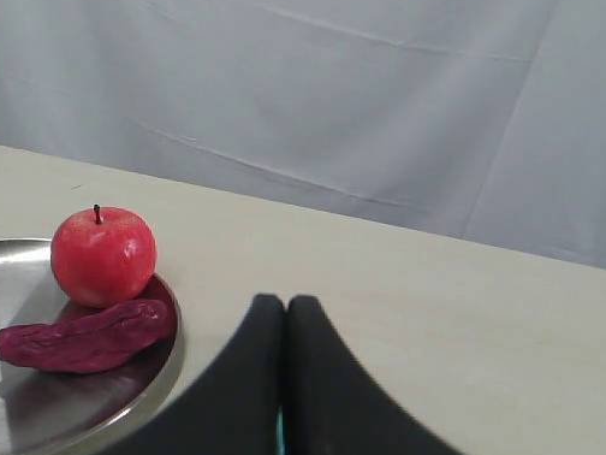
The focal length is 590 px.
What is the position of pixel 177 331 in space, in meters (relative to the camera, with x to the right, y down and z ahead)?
(-0.096, 0.080, 0.457)

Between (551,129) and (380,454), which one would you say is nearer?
(380,454)

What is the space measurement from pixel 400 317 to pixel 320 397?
1.553ft

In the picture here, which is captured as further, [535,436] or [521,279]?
[521,279]

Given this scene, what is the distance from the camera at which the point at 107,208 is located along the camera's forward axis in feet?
1.616

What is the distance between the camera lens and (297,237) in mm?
654

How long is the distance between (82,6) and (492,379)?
0.885 meters

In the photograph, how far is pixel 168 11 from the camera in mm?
976

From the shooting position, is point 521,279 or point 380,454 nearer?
point 380,454

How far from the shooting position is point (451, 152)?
1.006 metres

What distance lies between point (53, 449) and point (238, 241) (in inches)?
12.34

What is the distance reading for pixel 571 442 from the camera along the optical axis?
435mm

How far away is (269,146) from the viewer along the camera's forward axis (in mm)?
1055

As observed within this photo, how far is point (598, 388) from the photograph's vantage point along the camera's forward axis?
1.623 feet

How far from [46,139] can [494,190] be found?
0.824m

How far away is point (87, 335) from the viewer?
0.416m

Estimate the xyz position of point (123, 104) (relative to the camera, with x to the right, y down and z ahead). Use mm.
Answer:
(-328, -225, 1058)

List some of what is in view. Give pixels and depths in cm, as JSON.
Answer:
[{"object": "apple", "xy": [105, 255], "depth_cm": 45.5}]
